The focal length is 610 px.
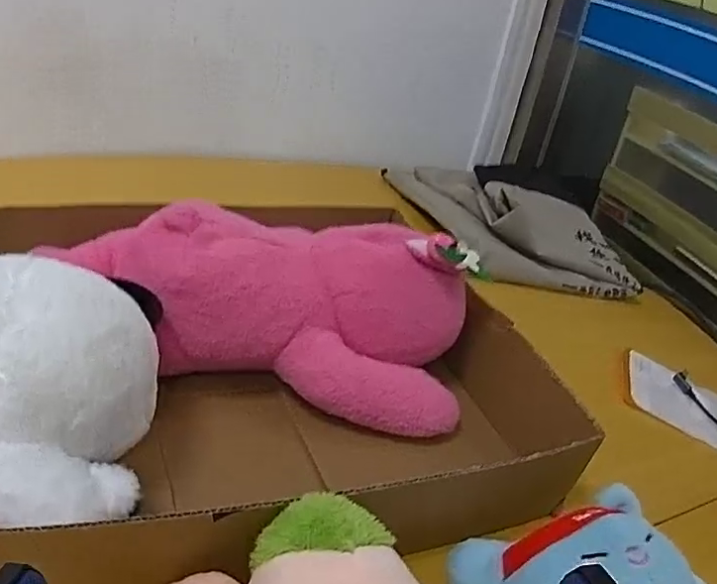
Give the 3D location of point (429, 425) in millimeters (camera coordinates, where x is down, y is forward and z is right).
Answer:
(96, 434, 52)

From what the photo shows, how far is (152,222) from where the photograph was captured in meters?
0.433

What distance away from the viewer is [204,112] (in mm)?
915

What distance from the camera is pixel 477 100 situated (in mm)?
1121

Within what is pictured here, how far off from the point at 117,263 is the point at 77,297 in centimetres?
14.9

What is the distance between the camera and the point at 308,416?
0.439 m

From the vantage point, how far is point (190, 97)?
0.895 metres

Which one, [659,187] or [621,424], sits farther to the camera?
[659,187]

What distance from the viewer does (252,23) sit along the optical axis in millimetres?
873

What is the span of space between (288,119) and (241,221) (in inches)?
22.56

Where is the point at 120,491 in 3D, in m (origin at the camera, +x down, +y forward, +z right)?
(0.101, 0.287, -0.124)

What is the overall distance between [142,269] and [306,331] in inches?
4.93

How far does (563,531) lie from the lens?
297 mm

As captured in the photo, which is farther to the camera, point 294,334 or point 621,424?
point 621,424

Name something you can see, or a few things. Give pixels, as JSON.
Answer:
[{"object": "box", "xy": [551, 444]}]

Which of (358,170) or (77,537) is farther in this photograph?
(358,170)

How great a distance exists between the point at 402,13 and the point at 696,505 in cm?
85.5

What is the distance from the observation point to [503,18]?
3.434 ft
